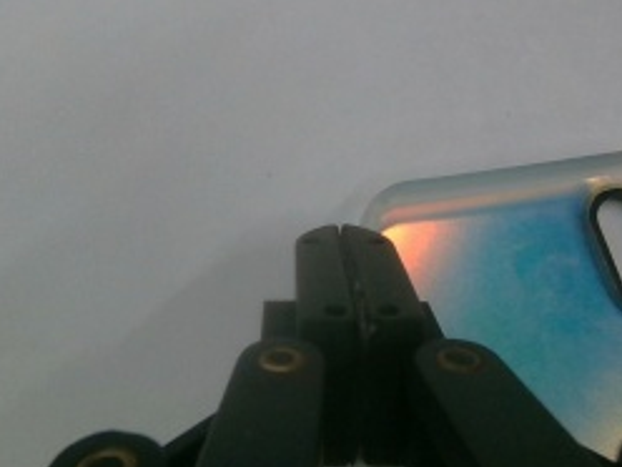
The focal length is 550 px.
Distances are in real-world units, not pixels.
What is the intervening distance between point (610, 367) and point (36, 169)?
0.431 ft

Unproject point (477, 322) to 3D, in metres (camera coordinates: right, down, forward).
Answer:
(0.035, 0.019, 0.116)

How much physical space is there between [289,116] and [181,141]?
0.027 m

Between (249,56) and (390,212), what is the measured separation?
0.183 feet

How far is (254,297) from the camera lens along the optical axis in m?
0.114

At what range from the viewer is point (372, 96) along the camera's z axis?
13.8 cm

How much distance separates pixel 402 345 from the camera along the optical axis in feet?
0.242

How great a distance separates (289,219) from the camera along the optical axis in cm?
12.2

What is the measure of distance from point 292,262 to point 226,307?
0.017m

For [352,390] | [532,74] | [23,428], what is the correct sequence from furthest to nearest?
[532,74], [23,428], [352,390]

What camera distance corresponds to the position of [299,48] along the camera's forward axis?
14.3cm

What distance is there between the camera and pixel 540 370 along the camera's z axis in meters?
0.105

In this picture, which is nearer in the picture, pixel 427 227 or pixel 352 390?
pixel 352 390

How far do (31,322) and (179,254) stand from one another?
0.108 feet

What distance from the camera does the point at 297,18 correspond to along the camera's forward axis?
0.485 ft

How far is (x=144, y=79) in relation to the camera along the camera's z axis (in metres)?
0.136

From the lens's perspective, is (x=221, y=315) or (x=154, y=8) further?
(x=154, y=8)

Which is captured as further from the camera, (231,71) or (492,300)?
(231,71)

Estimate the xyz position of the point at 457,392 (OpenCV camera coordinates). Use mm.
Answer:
(16, 18, 61)

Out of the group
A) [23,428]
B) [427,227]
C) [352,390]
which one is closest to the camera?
[352,390]

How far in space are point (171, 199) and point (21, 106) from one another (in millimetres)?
46

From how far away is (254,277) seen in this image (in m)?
0.116

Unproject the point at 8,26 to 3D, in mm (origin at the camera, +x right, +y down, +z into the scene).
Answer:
(-80, -55, 140)
